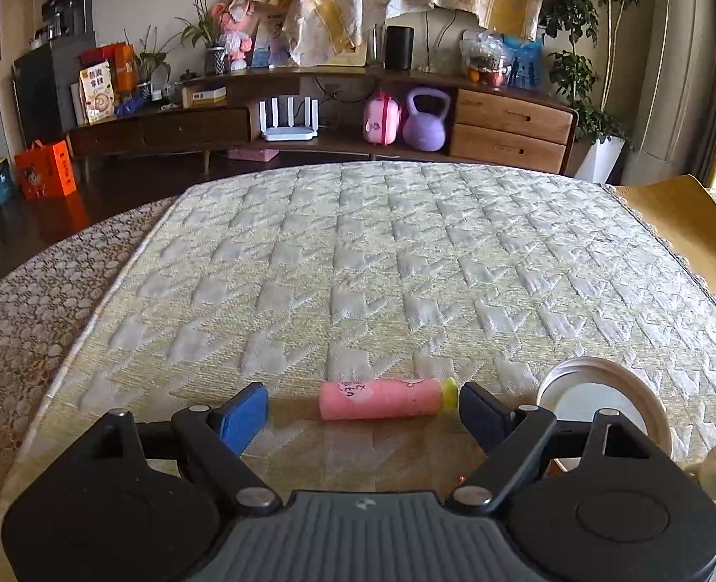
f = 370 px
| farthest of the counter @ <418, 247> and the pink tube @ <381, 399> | the counter |
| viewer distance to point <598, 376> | 14.8 cm |
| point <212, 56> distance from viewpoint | 133.4 cm |
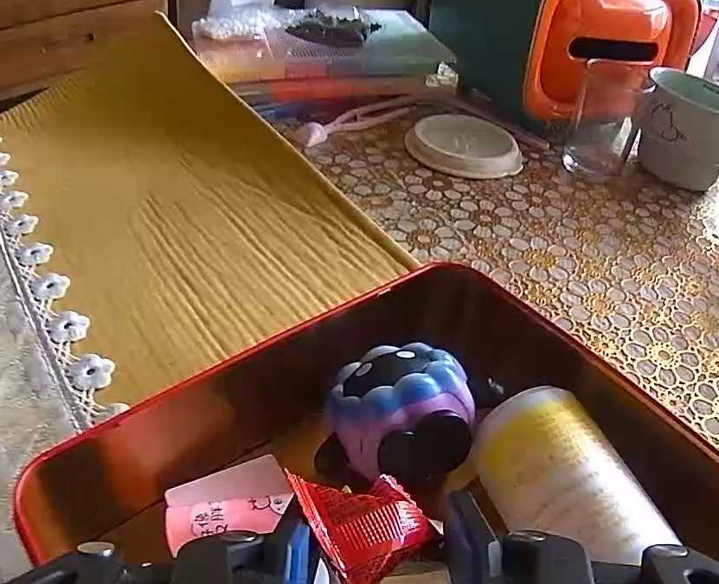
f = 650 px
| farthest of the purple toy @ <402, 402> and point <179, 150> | point <179, 150> |
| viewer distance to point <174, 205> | 37.4 cm |
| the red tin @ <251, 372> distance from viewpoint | 20.4 cm |
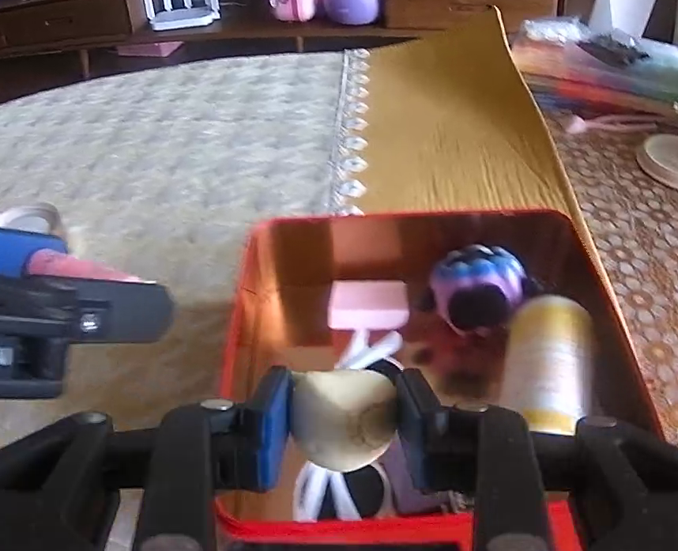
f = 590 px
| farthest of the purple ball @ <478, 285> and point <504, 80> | point <504, 80> |
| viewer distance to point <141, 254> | 41.1 cm |
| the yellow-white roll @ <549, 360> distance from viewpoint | 25.4 cm |
